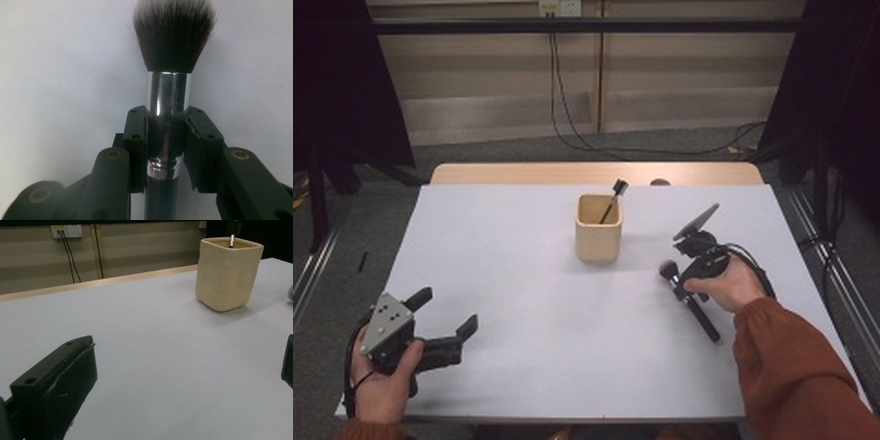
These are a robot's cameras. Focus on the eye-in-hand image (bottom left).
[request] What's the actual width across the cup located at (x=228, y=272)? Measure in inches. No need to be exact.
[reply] Something like 4 in.
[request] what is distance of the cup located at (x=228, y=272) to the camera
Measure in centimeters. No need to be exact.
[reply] The camera is 30 cm from the cup located at (x=228, y=272).
